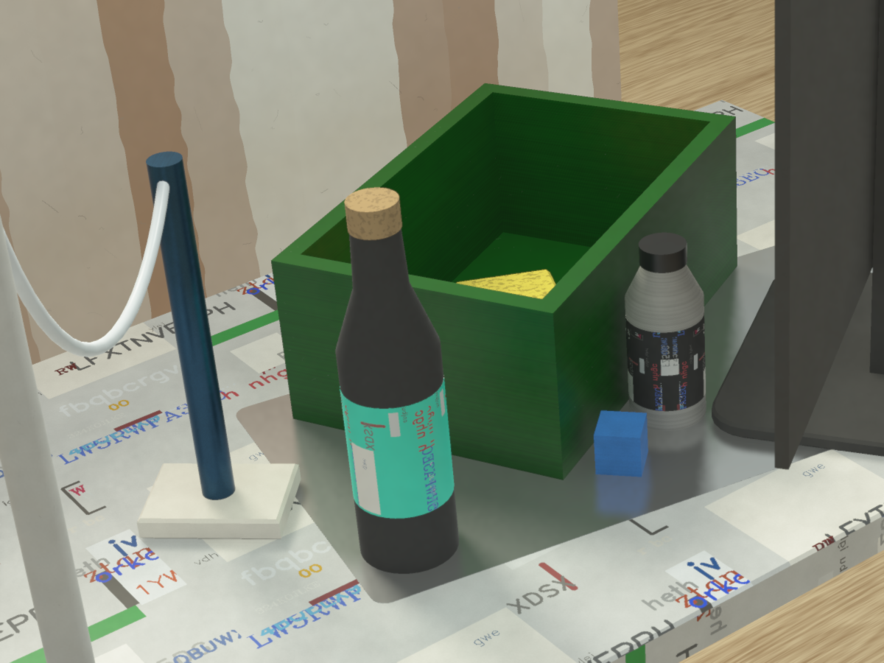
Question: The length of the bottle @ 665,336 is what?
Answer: 0.4 ft.

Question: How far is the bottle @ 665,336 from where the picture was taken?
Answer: 4.2 ft from the camera.

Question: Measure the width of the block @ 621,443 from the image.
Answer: Around 0.1 ft, I'd say.

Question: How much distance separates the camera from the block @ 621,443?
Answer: Estimated at 4.1 ft.

